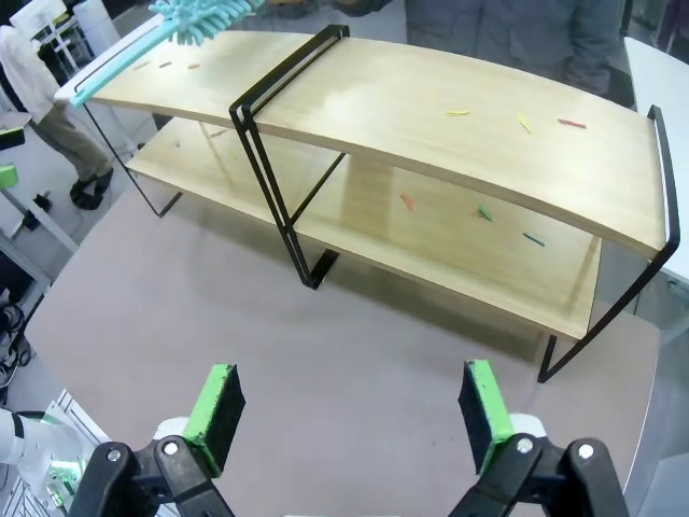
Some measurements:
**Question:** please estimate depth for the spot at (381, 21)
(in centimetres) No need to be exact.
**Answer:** about 310 centimetres

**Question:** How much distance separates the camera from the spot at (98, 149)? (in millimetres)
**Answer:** about 1956 millimetres

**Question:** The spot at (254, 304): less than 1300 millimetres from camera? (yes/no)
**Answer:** yes

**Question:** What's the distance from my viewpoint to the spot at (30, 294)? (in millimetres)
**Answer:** about 1750 millimetres

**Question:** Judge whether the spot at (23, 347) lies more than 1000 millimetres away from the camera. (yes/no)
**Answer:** yes

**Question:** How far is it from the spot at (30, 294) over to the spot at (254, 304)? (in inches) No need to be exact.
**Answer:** about 80 inches

